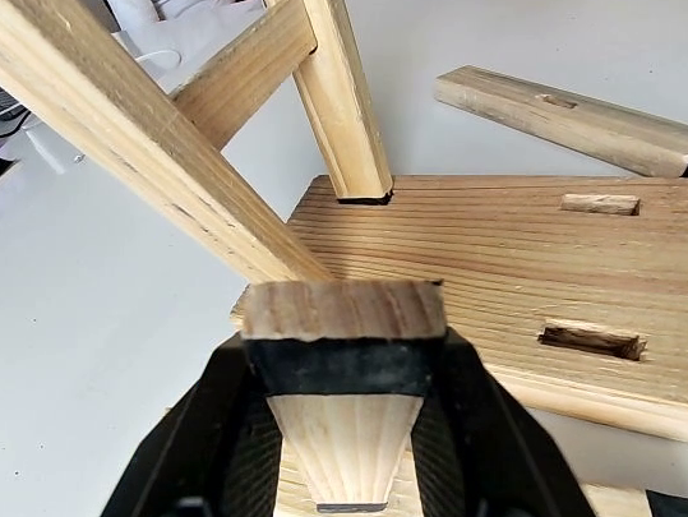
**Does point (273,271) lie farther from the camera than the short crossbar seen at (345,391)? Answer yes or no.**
Yes.

